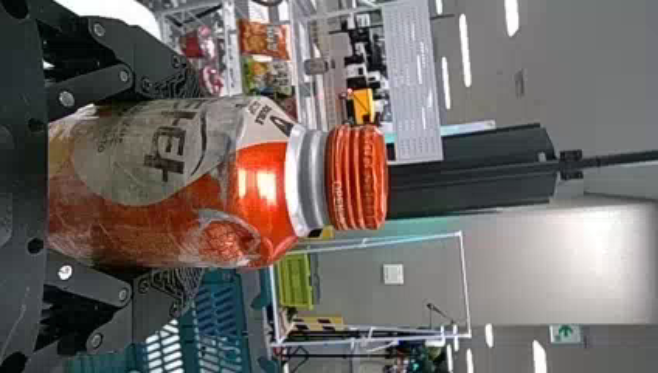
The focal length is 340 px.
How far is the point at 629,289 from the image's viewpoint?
1926 mm

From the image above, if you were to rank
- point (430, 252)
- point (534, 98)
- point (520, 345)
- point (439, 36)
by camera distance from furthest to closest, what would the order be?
point (439, 36), point (520, 345), point (534, 98), point (430, 252)

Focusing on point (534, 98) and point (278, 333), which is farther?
point (534, 98)

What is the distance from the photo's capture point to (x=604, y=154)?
2.370 meters

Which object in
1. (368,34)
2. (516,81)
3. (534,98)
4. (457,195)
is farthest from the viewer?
(368,34)

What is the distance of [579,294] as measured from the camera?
1.979 m

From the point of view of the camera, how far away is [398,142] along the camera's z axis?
1446 mm

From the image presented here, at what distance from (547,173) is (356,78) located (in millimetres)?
8100

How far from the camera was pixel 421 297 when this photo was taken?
7.149 feet

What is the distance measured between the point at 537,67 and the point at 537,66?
0.016 metres

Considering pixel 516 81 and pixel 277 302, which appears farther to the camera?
pixel 516 81

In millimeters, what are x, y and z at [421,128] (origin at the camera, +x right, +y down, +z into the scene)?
(391, -241, 1424)

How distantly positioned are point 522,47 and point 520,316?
2939 millimetres

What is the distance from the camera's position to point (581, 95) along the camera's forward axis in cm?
264.4

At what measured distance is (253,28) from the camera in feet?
4.786

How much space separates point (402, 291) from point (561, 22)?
2766 millimetres

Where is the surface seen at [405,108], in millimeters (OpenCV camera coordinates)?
(327, -329, 1435)

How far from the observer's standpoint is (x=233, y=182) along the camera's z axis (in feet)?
0.360

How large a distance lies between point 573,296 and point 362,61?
7.993 m

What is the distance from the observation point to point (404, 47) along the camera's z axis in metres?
1.429

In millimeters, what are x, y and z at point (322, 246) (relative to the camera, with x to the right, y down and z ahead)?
(-48, 412, 2272)

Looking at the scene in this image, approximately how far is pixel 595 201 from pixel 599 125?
2.177ft

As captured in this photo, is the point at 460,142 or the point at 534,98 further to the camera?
the point at 534,98
